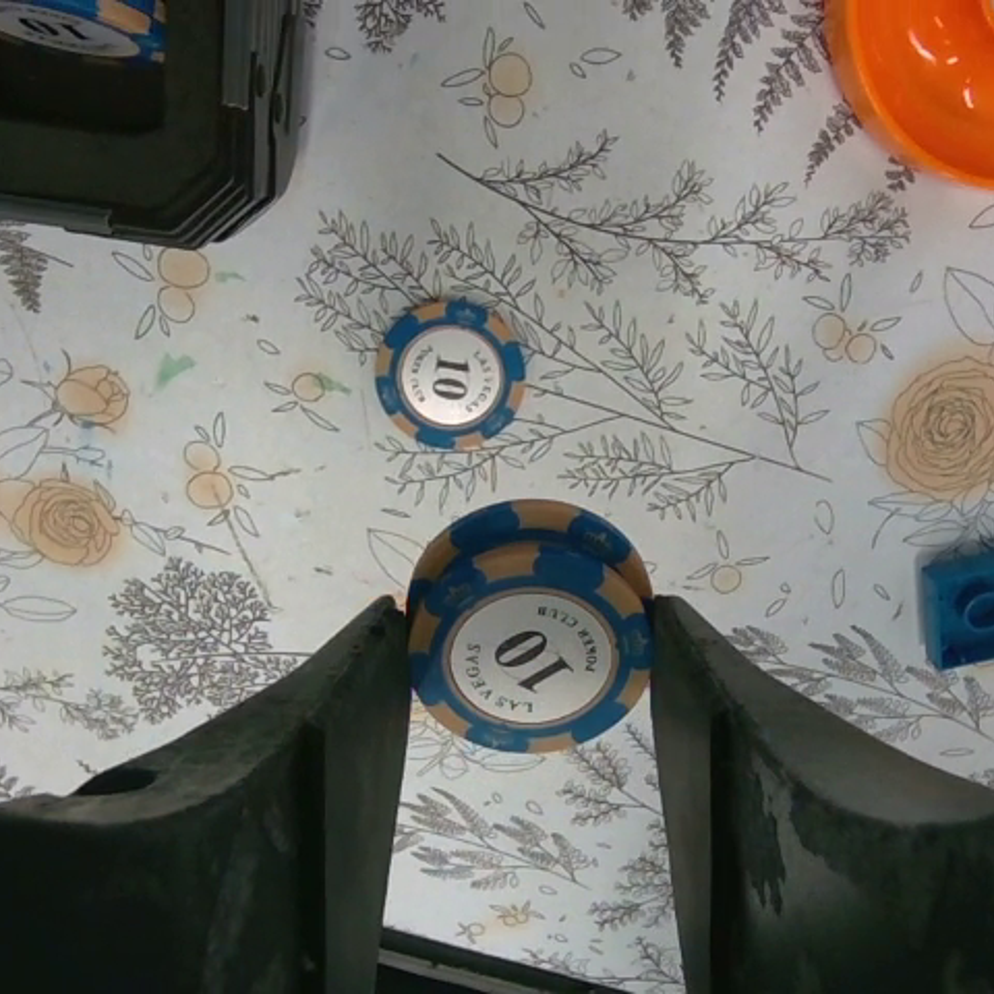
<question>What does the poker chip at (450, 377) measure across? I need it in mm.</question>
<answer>Somewhere near 39 mm.</answer>
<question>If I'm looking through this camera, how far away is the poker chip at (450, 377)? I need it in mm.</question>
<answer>Depth: 238 mm.</answer>
